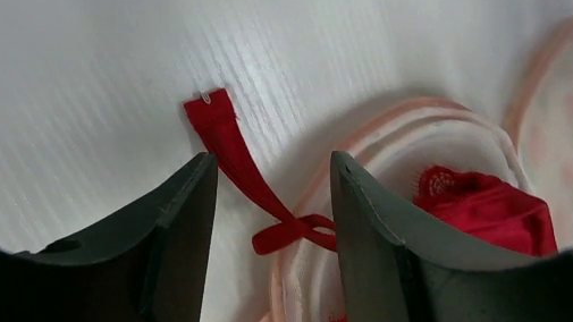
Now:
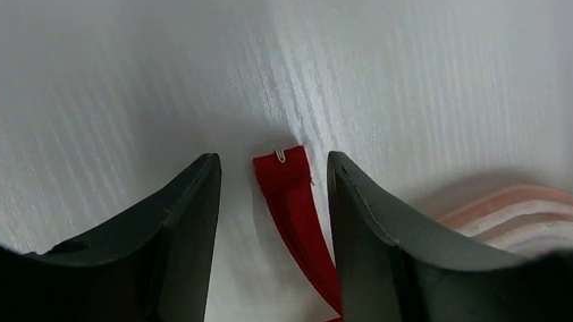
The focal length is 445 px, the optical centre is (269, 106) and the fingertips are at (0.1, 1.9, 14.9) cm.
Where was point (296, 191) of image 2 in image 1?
[224, 126]
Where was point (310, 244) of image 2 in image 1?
[242, 167]
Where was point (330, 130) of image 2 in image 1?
[246, 73]
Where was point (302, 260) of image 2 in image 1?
[237, 179]
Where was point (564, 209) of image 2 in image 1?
[449, 111]
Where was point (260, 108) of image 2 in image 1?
[184, 62]
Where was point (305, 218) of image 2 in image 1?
[235, 146]
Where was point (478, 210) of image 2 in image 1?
[378, 121]
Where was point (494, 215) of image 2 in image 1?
[391, 123]
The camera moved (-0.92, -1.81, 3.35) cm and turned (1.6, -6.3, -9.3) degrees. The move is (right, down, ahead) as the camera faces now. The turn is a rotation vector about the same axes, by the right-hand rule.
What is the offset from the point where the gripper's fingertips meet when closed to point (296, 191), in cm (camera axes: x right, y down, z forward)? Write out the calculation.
Same point in image 1: (224, 126)
Lens distortion: small
Without the rotation = (224, 126) rotated by (-1.6, 6.3, 9.3) degrees = (269, 135)
Disparity in y = 135 - 191 = -56 px
Pixels from centre = 135 - 106 = 29 px
Depth = (focal length · move down - pixels from centre · move ahead) / disparity = (445 · (-1.81) - 29 · 3.35) / (-56) = (-805.45 - 97.15) / (-56) = -902.6 / (-56) = 16.1 cm
Right of the camera = (x - centre x) · depth / focal length = (296 - 269) · 16.1 / 445 = 1.0 cm
Down from the camera = (y - centre y) · depth / focal length = (191 - 106) · 16.1 / 445 = 3.1 cm
From the fingertips = (right, down, depth) - fingertips = (1.0, 3.1, 16.1) - (0.1, 1.9, 14.9) = (0.9, 1.2, 1.2) cm
Between the fingers? maybe
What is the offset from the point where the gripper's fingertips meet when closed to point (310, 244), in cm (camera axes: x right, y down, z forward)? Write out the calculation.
Same point in image 1: (242, 167)
Lens distortion: small
Without the rotation = (242, 167) rotated by (-1.6, 6.3, 9.3) degrees = (280, 178)
Disparity in y = 178 - 244 = -66 px
Pixels from centre = 178 - 106 = 72 px
Depth = (focal length · move down - pixels from centre · move ahead) / disparity = (445 · (-1.81) - 72 · 3.35) / (-66) = (-805.45 - 241.2) / (-66) = -1046.65 / (-66) = 15.9 cm
Right of the camera = (x - centre x) · depth / focal length = (310 - 269) · 15.9 / 445 = 1.5 cm
Down from the camera = (y - centre y) · depth / focal length = (244 - 106) · 15.9 / 445 = 4.9 cm
From the fingertips = (right, down, depth) - fingertips = (1.5, 4.9, 15.9) - (0.1, 1.9, 14.9) = (1.4, 3.0, 1.0) cm
Between the fingers? no
